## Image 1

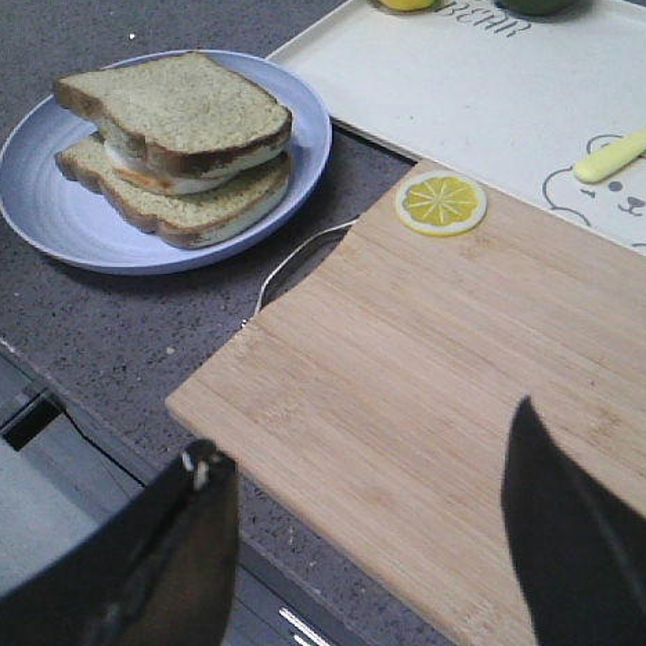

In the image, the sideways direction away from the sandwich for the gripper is right.
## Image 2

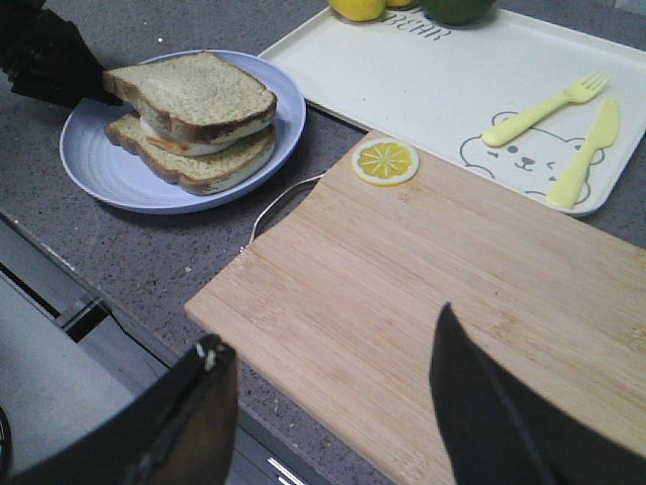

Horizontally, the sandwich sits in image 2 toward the left.
